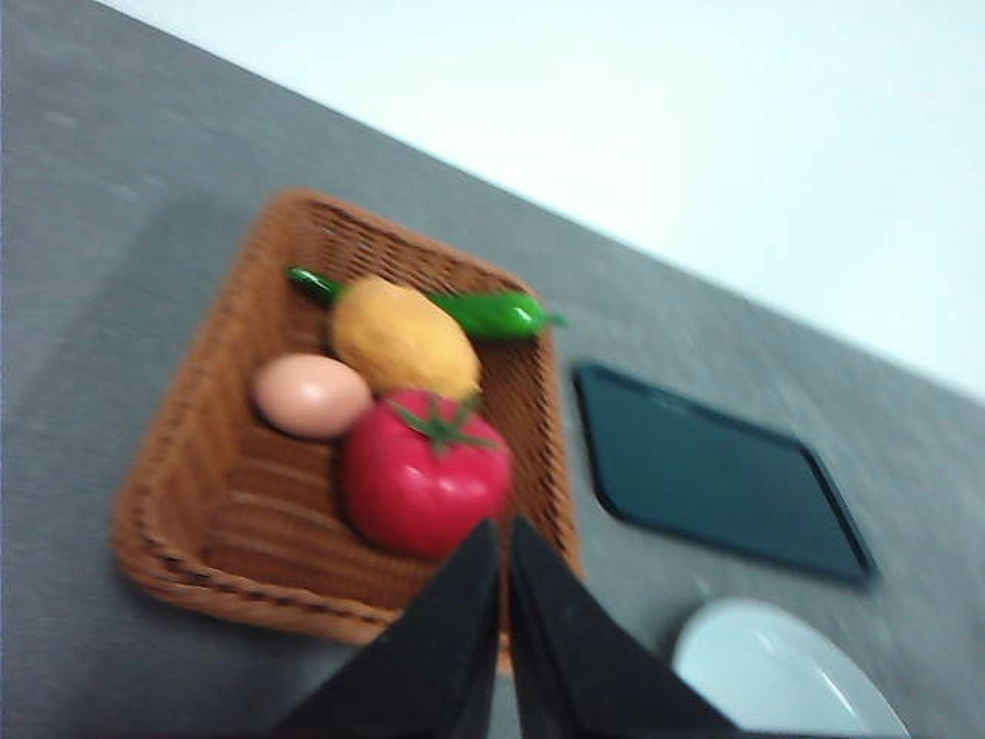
- If only the pale egg can move, must it move right to line up with the gripper?
= Yes.
- To be placed on the orange fruit at column 405, row 336, does the tomato at column 425, row 478 have to go down or up in the frame?
= up
- I'm trying to figure out the layout here. Is the pale egg on the left or the right of the green chili in the photo?
= left
